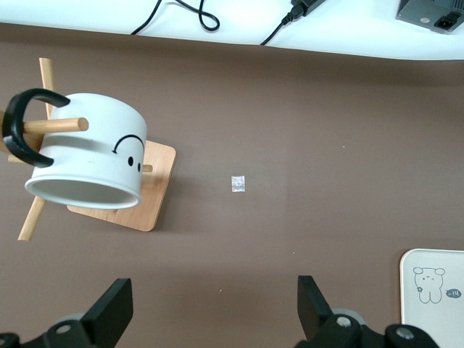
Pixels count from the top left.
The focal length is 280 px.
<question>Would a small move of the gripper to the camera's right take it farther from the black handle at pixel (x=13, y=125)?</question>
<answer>Yes.</answer>
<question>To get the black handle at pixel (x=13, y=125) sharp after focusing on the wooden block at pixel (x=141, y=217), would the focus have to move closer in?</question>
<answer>Yes.</answer>
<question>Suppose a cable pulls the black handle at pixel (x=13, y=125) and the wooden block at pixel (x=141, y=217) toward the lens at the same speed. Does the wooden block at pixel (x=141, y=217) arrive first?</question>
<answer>No.</answer>
